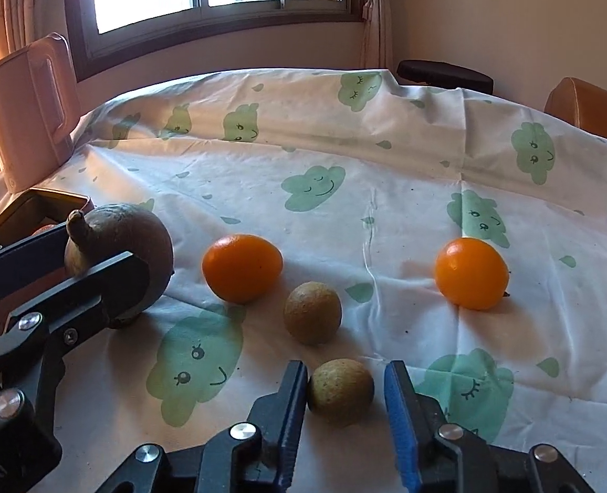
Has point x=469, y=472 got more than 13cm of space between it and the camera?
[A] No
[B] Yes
A
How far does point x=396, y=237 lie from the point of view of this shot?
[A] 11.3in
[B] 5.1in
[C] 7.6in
C
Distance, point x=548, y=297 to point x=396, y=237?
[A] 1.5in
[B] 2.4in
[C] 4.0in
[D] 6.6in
C
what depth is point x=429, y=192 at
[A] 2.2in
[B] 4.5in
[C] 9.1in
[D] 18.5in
C
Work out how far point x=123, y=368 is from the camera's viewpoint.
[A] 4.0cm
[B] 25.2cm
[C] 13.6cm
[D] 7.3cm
C
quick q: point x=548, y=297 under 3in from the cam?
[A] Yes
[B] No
B
